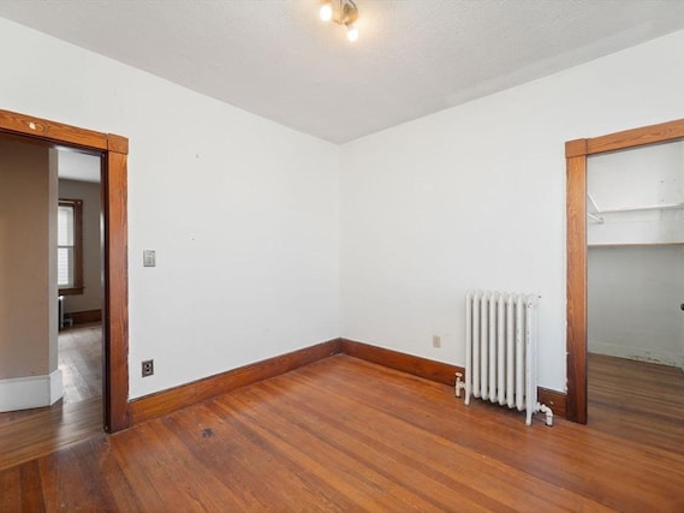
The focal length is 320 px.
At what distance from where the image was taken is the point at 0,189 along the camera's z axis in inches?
97.3

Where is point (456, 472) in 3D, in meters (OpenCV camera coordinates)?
(0.61, 1.16, 1.70)

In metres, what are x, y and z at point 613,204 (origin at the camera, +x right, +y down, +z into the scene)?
(3.08, -0.59, 3.62)

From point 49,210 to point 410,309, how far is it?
3.29m

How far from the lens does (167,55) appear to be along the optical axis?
2.04m

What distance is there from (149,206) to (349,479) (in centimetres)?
216

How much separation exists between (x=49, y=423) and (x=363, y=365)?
2552 millimetres

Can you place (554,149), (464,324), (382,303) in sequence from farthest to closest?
(382,303)
(464,324)
(554,149)

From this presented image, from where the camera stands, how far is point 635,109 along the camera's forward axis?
204cm

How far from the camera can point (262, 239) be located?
2993mm

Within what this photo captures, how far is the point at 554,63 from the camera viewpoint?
7.11 ft

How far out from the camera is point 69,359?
3659 mm

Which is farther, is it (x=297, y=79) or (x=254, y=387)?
(x=254, y=387)

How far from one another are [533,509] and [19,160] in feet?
13.5

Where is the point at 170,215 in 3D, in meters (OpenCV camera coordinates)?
(-1.28, -0.31, 2.35)

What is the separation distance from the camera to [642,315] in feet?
11.4

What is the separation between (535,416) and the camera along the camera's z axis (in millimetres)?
2287

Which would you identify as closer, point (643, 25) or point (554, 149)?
point (643, 25)

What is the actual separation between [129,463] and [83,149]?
193 cm

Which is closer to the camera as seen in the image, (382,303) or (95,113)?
(95,113)

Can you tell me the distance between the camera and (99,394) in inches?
107

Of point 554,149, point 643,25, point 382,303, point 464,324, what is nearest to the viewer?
point 643,25

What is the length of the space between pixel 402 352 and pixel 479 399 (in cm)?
81
